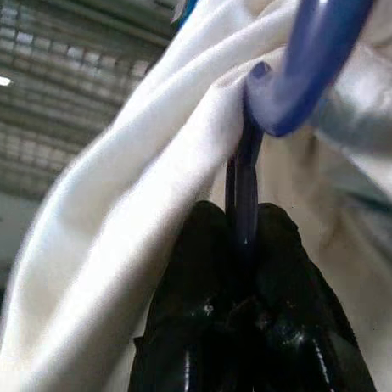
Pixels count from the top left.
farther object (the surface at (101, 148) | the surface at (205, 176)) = The surface at (101, 148)
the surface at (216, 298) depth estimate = 61 millimetres
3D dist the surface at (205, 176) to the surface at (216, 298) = 27 millimetres
